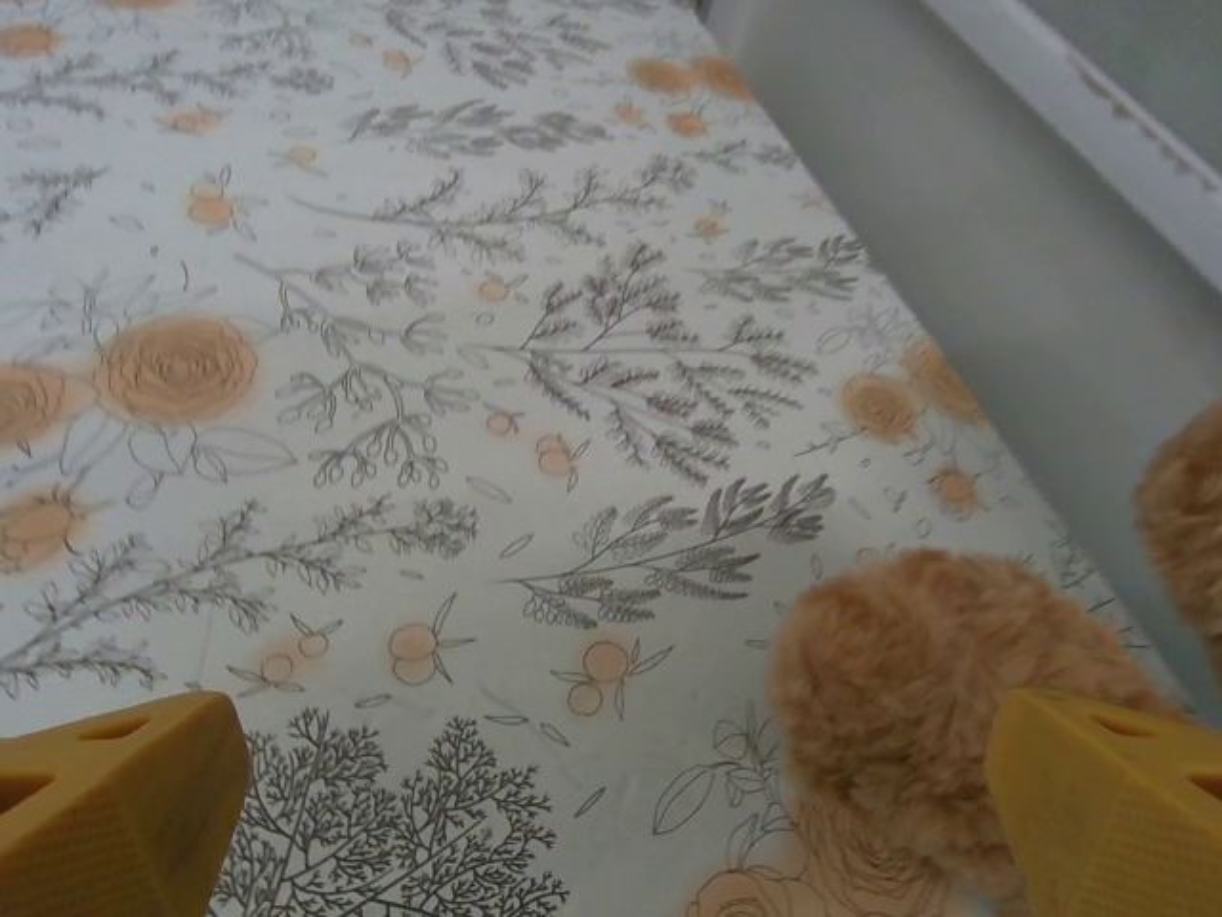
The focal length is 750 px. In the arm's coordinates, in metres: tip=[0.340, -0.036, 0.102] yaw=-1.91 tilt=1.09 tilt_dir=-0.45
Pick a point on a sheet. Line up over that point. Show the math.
Sheet: pixel (461, 373)
Where the gripper would land: (532, 843)
Error right in the picture ≈ -0.030 m
Error up in the picture ≈ 0.128 m
Picture right, in the arm's axes = (cos(yaw), sin(yaw)) = (cos(-1.91), sin(-1.91)) = (-0.333, -0.943)
Picture up, in the arm's axes = (-sin(yaw), cos(yaw)) = (0.943, -0.333)
Move = error right × picture right + error up × picture up = -0.030 × (-0.333, -0.943) + 0.128 × (0.943, -0.333) = (0.131, -0.014) m
New position = tip + move = (0.340, -0.036) + (0.131, -0.014) = (0.471, -0.050) m
Distance to move = √(0.131² + (-0.014)²) = 0.132 m
Lined up to begin with (within 0.02 m)? 0.132 ≥ 0.02, so no
